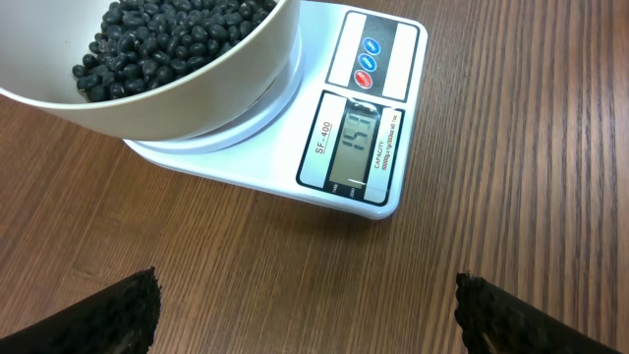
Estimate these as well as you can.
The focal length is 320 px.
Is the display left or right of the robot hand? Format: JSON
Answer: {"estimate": "right"}
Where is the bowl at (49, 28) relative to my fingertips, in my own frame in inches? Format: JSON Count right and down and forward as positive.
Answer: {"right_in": -6.3, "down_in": -2.7, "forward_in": 5.5}
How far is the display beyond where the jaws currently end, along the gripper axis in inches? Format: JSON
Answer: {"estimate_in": 4.5}
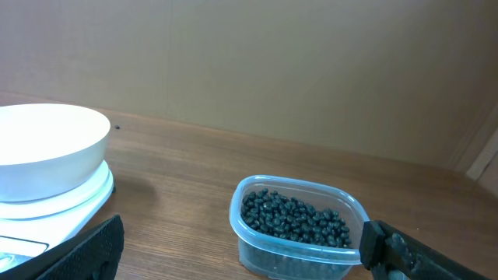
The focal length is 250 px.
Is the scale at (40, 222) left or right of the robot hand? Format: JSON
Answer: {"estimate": "left"}
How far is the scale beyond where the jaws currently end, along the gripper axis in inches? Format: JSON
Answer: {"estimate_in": 5.6}
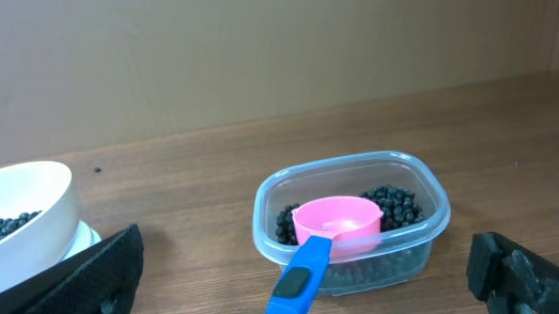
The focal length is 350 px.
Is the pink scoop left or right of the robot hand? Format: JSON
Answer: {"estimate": "right"}
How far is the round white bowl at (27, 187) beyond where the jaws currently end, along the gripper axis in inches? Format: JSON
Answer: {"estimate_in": 9.5}
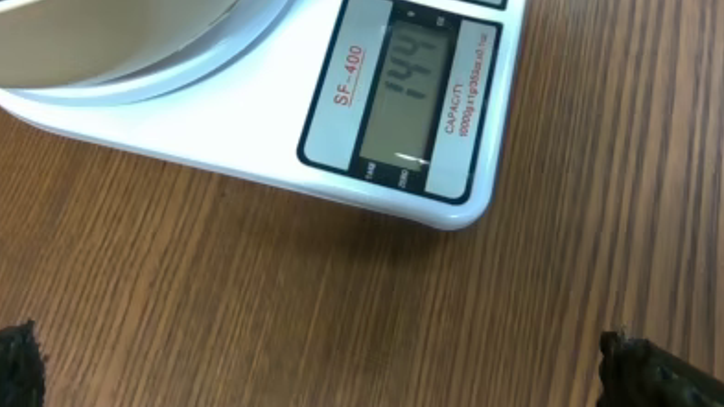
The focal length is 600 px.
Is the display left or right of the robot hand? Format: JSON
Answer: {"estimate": "right"}
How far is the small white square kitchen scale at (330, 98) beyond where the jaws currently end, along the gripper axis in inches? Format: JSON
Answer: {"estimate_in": 4.5}
